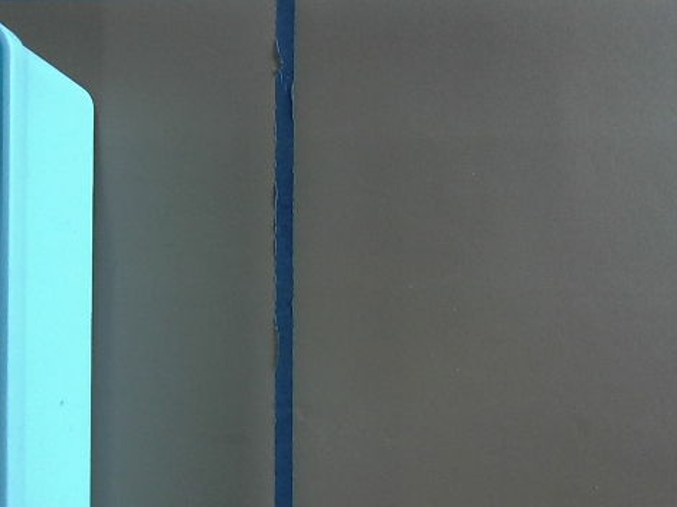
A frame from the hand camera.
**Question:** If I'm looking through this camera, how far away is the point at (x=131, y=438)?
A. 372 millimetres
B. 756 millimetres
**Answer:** A

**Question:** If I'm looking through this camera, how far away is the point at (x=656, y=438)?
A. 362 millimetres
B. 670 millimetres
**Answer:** A

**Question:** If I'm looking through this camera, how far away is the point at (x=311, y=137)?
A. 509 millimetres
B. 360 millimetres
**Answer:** B

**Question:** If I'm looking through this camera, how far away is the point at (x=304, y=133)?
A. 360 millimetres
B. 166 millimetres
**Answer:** A

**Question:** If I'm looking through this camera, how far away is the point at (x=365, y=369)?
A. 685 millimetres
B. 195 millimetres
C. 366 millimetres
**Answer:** C

